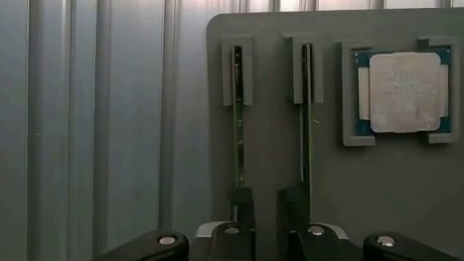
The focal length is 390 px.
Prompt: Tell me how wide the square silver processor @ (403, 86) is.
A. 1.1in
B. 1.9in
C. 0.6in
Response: B

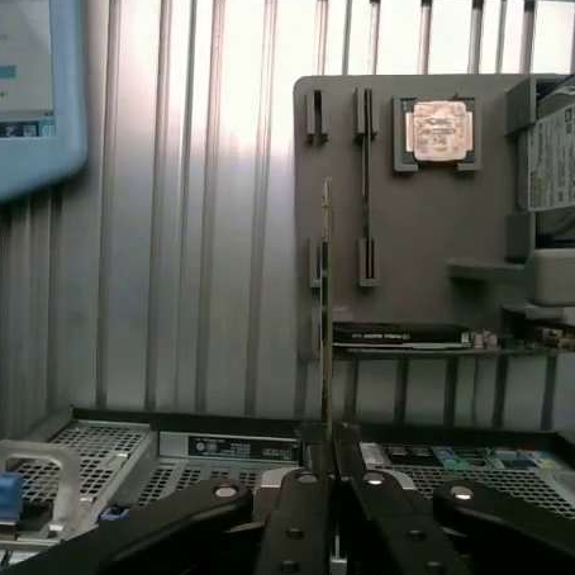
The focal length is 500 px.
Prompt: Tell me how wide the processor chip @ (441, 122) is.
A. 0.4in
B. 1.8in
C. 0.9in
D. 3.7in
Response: B

